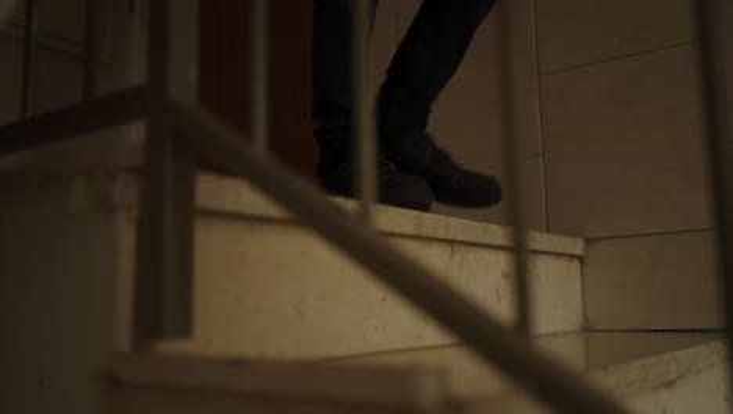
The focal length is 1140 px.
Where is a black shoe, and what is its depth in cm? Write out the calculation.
Position in the image: (442, 171)
Opposite edges: (384, 138), (498, 203)
Size in the image = sqrt((498 - 384)^2 + (203 - 138)^2) = 131 px
Real size: about 30.0 cm
Distance = focal length * real size / size in the image = 1140 * 30.0 / 131 = 261.1 cm
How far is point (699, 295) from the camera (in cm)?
297.7
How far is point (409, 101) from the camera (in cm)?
261.4
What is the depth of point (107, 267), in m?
1.824
